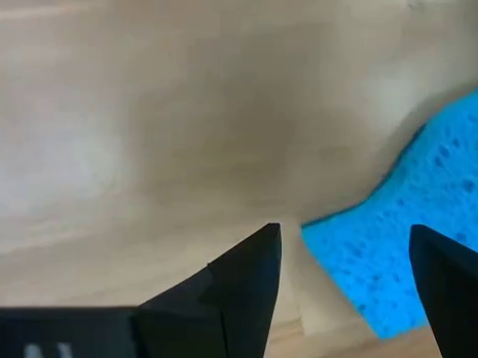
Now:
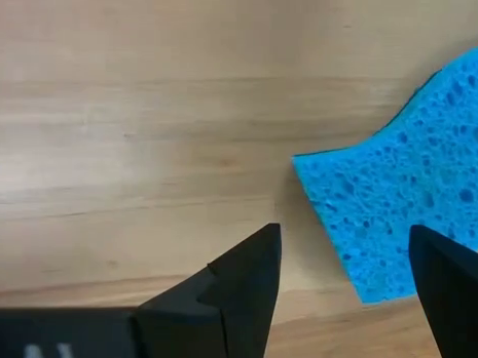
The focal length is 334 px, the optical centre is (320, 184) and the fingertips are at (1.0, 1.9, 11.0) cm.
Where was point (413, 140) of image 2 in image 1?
[410, 202]
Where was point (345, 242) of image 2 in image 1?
[360, 296]
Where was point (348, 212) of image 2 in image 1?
[359, 272]
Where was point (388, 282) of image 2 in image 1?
[400, 319]
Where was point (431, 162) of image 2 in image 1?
[427, 217]
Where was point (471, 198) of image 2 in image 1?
[465, 238]
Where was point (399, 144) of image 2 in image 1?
[397, 207]
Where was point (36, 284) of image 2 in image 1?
out of view
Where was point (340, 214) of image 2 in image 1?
[353, 276]
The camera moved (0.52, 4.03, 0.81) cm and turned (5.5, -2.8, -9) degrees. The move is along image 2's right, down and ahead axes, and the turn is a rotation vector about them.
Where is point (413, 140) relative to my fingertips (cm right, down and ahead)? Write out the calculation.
Match in image 1: (410, 202)
Lens distortion: small
Corrected for the turn = (410, 202) rotated by (-5.5, 2.8, 9) degrees = (422, 250)
Disparity in y = 250 − 140 = 110 px
Pixels from centre = 250 − 184 = 66 px
Depth = (focal length × move down − pixels from centre × move ahead) ÷ disparity = (334 × 4.03 − 66 × 0.81) ÷ 110 = (1346.02 − 53.46) ÷ 110 = 1292.56 ÷ 110 = 11.8 cm
Right of the camera = (x − centre x) × depth ÷ focal length = (413 − 320) × 11.8 ÷ 334 = 3.3 cm
Down from the camera = (y − centre y) × depth ÷ focal length = (140 − 184) × 11.8 ÷ 334 = -1.6 cm
From the fingertips = (right, down, depth) − fingertips = (3.3, -1.6, 11.8) − (1.0, 1.9, 11.0) = (2.3, -3.5, 0.8) cm
Between the fingers? no
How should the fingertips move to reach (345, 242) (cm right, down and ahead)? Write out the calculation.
Match in image 1: (360, 296)
Lens distortion: small
Corrected for the turn = (360, 296) rotated by (-5.5, 2.8, 9) degrees = (357, 340)
Disparity in y = 340 − 242 = 98 px
Pixels from centre = 340 − 184 = 156 px
Depth = (focal length × move down − pixels from centre × move ahead) ÷ disparity = (334 × 4.03 − 156 × 0.81) ÷ 98 = (1346.02 − 126.36) ÷ 98 = 1219.66 ÷ 98 = 12.4 cm
Right of the camera = (x − centre x) × depth ÷ focal length = (345 − 320) × 12.4 ÷ 334 = 0.9 cm
Down from the camera = (y − centre y) × depth ÷ focal length = (242 − 184) × 12.4 ÷ 334 = 2.2 cm
From the fingertips = (right, down, depth) − fingertips = (0.9, 2.2, 12.4) − (1.0, 1.9, 11.0) = (-0.1, 0.3, 1.4) cm
Between the fingers? maybe
